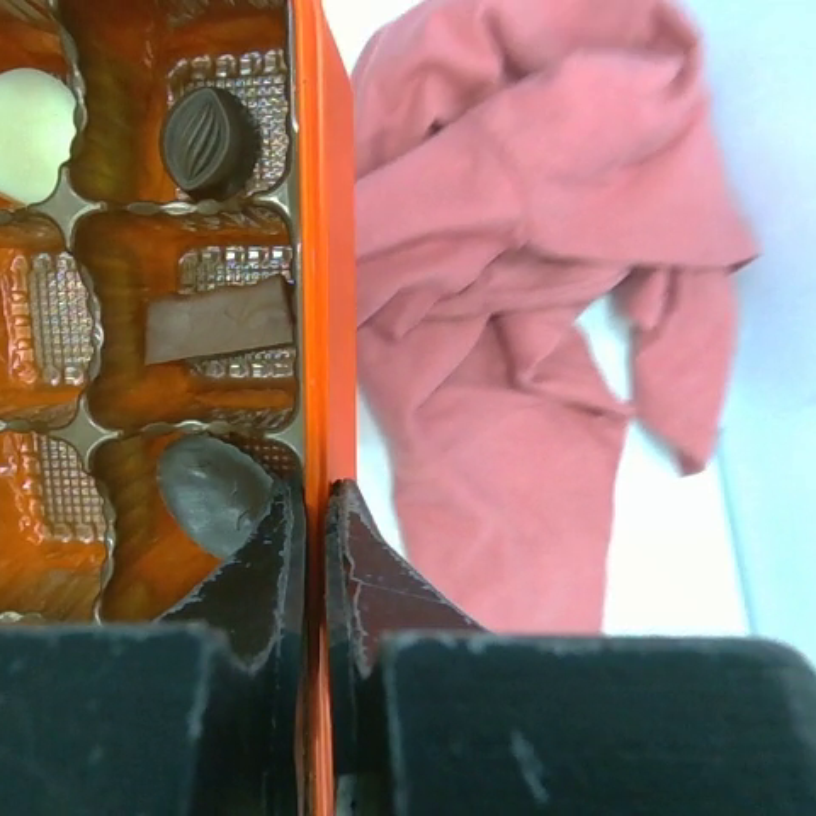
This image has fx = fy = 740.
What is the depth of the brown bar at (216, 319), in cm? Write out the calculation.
Physical size ≈ 1.5 cm
Edge pixels: (211, 291), (222, 353)
Apparent size = √((222 − 211)² + (353 − 291)²) = 63 px
Distance = focal length × physical size ÷ apparent size = 740 × 1.5 ÷ 63 = 17.6 cm
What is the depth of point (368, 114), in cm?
34.3
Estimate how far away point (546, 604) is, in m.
0.415
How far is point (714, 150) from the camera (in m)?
0.392
